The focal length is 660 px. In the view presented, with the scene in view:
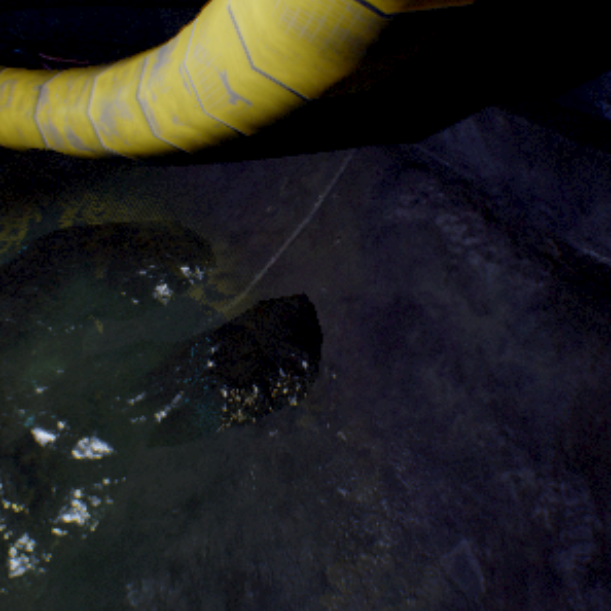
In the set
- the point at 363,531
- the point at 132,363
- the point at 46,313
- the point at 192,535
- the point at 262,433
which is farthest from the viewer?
the point at 46,313

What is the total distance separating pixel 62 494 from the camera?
1.53 meters

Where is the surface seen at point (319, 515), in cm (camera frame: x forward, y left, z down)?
(136, -2, 39)

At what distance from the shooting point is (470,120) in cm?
158

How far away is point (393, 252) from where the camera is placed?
1686 millimetres

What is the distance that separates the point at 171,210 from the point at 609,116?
167 centimetres

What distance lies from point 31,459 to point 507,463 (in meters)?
1.07

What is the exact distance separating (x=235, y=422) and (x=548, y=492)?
2.33 feet

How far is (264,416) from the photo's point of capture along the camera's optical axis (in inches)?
62.7

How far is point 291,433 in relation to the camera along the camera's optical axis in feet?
5.01

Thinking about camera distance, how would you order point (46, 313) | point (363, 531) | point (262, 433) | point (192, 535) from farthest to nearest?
point (46, 313) → point (262, 433) → point (192, 535) → point (363, 531)

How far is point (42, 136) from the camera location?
113 inches

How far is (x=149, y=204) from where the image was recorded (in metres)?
2.63

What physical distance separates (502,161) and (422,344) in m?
0.47

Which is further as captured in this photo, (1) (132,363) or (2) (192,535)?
(1) (132,363)

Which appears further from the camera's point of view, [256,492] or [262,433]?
[262,433]

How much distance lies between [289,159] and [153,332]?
76 centimetres

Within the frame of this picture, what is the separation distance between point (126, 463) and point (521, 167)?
3.74 ft

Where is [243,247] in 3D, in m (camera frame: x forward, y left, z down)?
(2.12, 0.20, -0.20)

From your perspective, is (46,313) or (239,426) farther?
(46,313)

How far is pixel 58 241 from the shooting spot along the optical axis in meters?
2.33

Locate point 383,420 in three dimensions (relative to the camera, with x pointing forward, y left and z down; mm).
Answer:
(1423, -158, 225)

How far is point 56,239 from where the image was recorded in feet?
7.68
